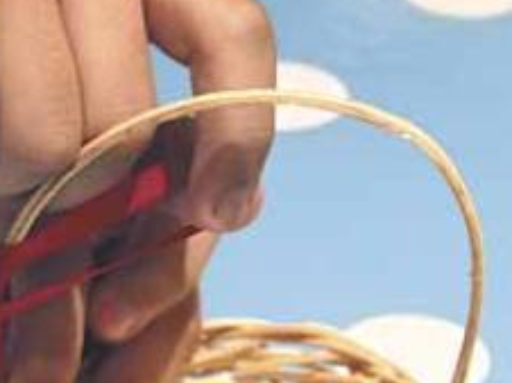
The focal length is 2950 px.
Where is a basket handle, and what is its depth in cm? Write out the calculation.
Position in the image: (316, 103)
Edges: (116, 125), (479, 279)
Size in pixels = sqrt((479 - 116)^2 + (279 - 125)^2) = 394 px
Real size ≈ 8.4 cm
Distance = focal length * real size / size in pixels = 2950 * 8.4 / 394 = 62.9 cm
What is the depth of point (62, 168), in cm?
64.0
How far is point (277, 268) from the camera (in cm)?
76.4
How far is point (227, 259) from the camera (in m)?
0.77
